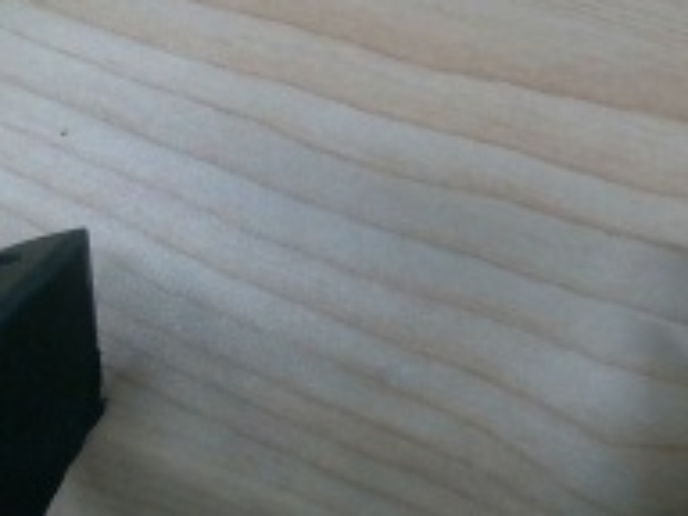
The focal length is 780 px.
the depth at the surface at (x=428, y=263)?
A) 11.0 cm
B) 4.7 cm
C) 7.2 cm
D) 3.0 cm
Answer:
A
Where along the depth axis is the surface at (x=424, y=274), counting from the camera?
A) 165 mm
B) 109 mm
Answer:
B
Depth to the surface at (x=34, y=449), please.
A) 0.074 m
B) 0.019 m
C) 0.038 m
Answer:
A
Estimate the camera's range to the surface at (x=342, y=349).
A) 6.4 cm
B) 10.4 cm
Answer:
B
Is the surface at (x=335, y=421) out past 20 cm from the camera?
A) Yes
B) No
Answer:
B
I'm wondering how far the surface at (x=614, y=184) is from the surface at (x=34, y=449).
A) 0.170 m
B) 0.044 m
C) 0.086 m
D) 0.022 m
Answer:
C
